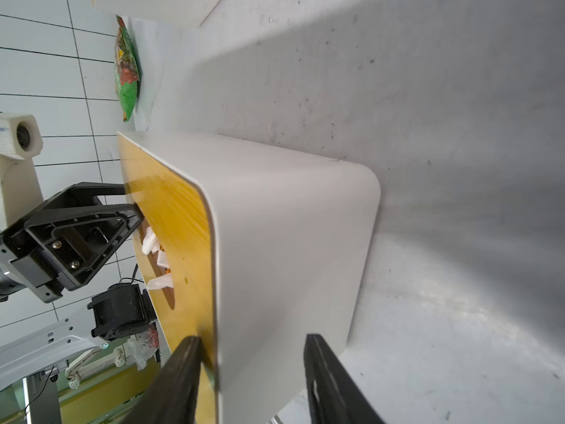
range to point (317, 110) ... 15 cm
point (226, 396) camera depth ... 9 cm
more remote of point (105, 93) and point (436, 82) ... Point (105, 93)
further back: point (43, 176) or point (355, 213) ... Point (43, 176)
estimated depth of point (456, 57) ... 10 cm
